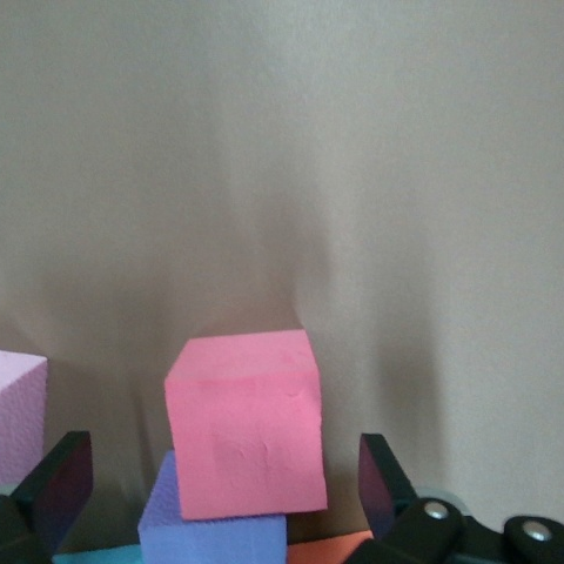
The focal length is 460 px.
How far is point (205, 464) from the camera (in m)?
0.177
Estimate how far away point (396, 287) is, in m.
0.224
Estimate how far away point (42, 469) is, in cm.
12.3
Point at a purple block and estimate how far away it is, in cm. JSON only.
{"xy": [170, 539], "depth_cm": 18.1}
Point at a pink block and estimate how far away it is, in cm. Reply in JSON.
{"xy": [243, 393], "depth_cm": 17.4}
